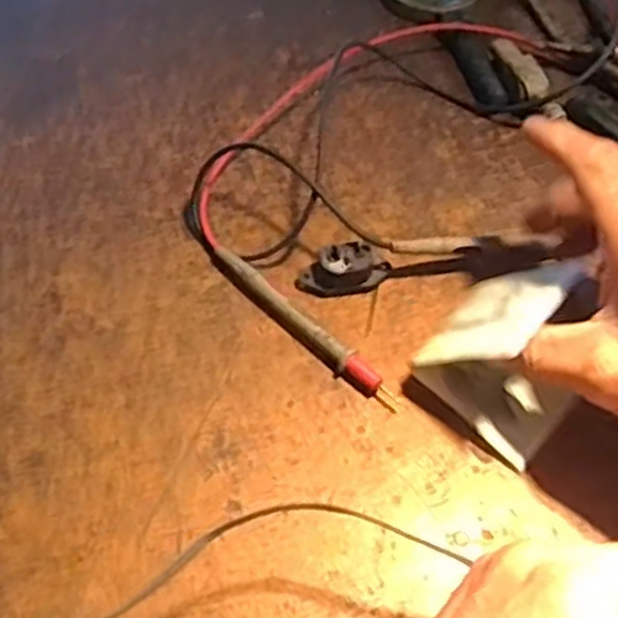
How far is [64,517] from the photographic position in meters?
0.360

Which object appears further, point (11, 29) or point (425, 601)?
point (11, 29)

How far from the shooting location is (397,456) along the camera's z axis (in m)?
0.378

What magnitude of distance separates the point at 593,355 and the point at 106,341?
8.88 inches

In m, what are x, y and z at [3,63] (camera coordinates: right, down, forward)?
(-0.188, -0.151, 0.518)

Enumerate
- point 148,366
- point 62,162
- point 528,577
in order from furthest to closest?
point 62,162
point 148,366
point 528,577

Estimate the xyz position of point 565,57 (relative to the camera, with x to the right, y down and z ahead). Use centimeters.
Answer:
(15.5, -15.2, 51.0)

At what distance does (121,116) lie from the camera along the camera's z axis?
1.613 feet

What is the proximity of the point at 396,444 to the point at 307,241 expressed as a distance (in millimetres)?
124

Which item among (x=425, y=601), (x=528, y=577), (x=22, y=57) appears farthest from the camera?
(x=22, y=57)

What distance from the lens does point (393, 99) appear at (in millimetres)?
504

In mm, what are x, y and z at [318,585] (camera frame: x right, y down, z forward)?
(4, 116, 346)

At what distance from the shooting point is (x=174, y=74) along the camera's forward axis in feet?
1.678

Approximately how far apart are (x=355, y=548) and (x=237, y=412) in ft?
0.271

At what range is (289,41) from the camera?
532mm

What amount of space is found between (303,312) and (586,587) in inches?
8.13

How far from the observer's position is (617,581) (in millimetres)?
250

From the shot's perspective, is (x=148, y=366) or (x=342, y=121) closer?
(x=148, y=366)

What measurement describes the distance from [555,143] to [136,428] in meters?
0.223

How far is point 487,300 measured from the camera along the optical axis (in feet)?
1.286

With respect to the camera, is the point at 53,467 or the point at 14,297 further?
the point at 14,297

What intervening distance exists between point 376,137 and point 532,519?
0.235 meters

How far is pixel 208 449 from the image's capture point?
0.379 meters
